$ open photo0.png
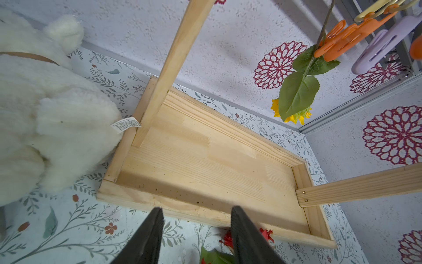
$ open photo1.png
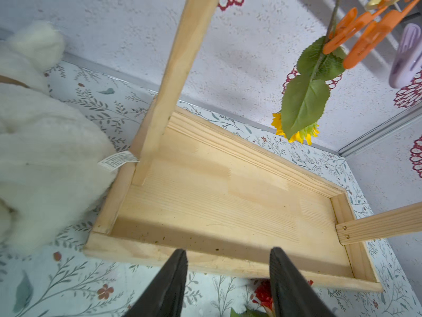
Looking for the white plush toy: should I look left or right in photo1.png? left
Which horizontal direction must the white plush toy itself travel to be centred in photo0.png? right
